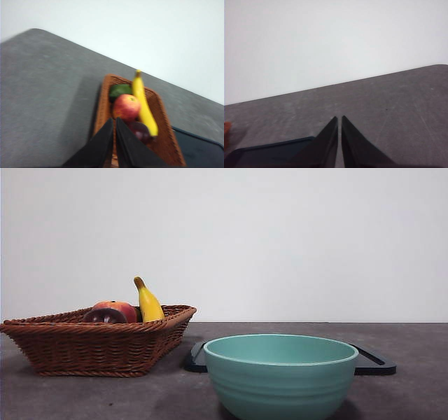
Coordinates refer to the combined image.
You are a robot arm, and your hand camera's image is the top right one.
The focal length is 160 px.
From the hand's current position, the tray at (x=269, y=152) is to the left.
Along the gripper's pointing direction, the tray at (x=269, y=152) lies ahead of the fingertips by 9.3 in.
